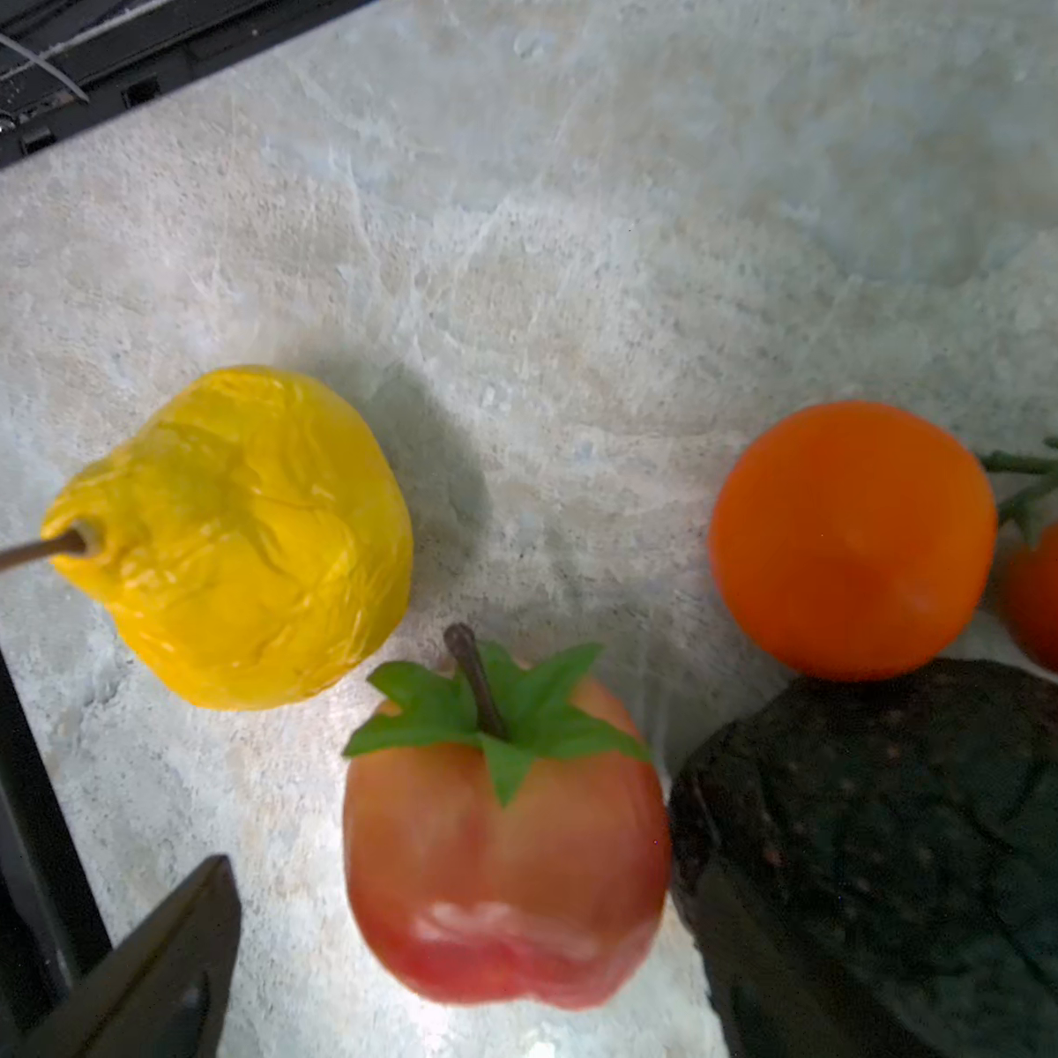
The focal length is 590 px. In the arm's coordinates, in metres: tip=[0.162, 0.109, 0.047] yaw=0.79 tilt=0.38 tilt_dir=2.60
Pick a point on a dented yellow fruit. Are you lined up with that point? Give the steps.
Dented yellow fruit: at (240, 519)
Going straight down, the gripper lands at: (460, 887)
Gap right in the image ≈ -0.029 m
Gap up in the image ≈ 0.054 m
Image right, in the arm's axes = (cos(yaw), sin(yaw)) = (cos(0.79), sin(0.79)) = (0.704, 0.710)
Image up, in the arm's axes = (-sin(yaw), cos(yaw)) = (-0.710, 0.704)
Move = gap right · image right + gap up · image up = -0.029 · (0.704, 0.710) + 0.054 · (-0.710, 0.704) = (-0.059, 0.017) m
New position = tip + move = (0.162, 0.109) + (-0.059, 0.017) = (0.103, 0.126) m
Length of the move = √((-0.059)² + 0.017²) = 0.061 m
Lined up (within 0.02 m)? 0.061 ≥ 0.02, so no
